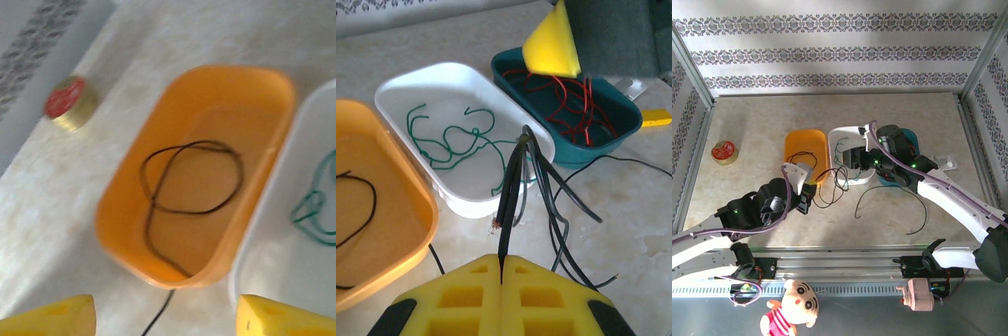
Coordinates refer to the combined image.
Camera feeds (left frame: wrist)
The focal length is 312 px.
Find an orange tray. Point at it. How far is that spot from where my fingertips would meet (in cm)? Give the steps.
Where the fingertips would meet: pixel (165, 310), depth ~ 9.3 cm
Orange tray: pixel (114, 207), depth ~ 36.4 cm
Forward = object depth - fingertip depth = 36.4 - 9.3 = 27.1 cm
Right of the fingertips ~ -5.8 cm
Down from the fingertips ~ -1.8 cm
Total distance = sqrt(forward**2 + right**2 + down**2) = sqrt(27.1**2 + (-5.8)**2 + (-1.8)**2) = 27.8 cm
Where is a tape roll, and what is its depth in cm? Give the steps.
Position in the image: (71, 103)
Edges: (57, 123), (88, 82)
Apparent size = sqrt((88 - 57)**2 + (123 - 82)**2) = 51 px
Real size ~ 8.9 cm
Depth = focal length * real size / apparent size = 312 * 8.9 / 51 = 54.4 cm
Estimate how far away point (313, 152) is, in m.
0.296
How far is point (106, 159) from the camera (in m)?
0.483
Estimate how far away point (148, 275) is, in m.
0.285
